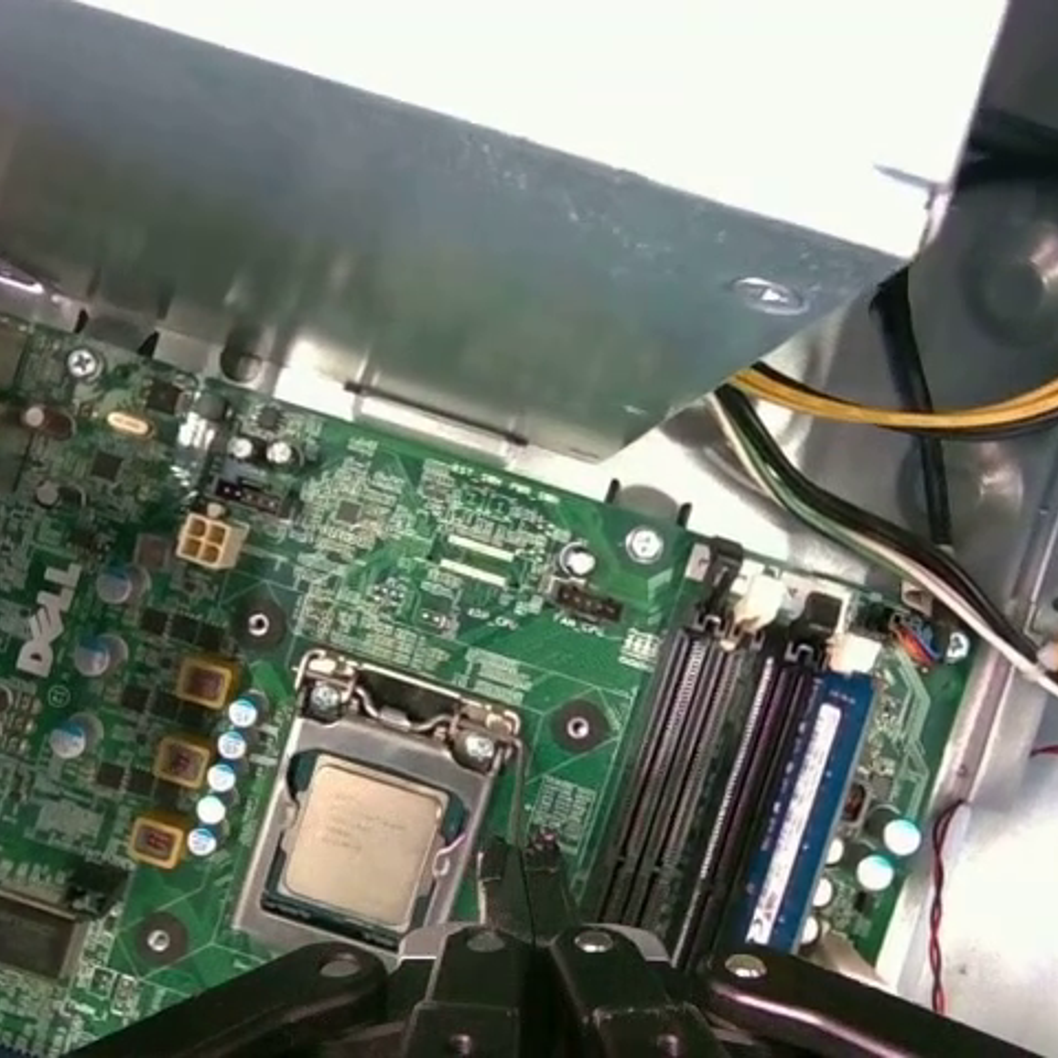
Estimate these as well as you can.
If a tool sweeps the blue strip located at (803, 796) rightward in the camera image, does the blue strip located at (803, 796) get closer to the cpu located at (366, 834)?
No.
To nest the blue strip located at (803, 796) onto the cpu located at (366, 834), which horizontal direction must the blue strip located at (803, 796) move as the camera sees it: right or left?
Left.
